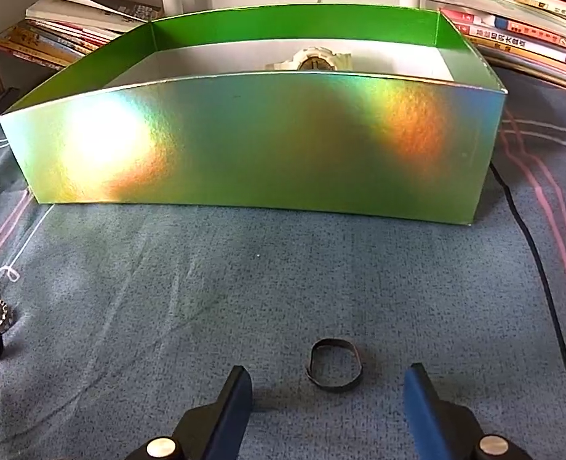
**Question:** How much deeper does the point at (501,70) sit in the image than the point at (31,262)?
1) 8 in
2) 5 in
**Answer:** 2)

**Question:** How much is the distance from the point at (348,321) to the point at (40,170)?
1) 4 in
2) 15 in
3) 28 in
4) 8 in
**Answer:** 4)

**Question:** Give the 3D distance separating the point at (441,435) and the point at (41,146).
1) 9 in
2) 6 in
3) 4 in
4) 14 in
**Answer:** 1)

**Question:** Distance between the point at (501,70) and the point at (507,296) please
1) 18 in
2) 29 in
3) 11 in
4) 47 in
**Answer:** 3)

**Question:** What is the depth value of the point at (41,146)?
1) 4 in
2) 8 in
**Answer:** 2)

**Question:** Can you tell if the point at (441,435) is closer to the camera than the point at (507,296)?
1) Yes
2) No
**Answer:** 1)

